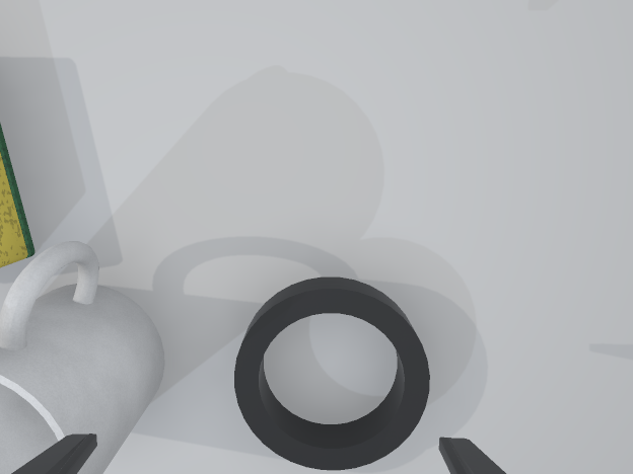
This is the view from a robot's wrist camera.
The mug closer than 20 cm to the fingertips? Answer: yes
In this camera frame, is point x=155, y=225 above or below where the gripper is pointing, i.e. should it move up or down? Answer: up
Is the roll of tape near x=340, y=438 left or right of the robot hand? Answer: right
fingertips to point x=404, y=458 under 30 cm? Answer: yes
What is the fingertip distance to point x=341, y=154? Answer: approx. 16.0 cm
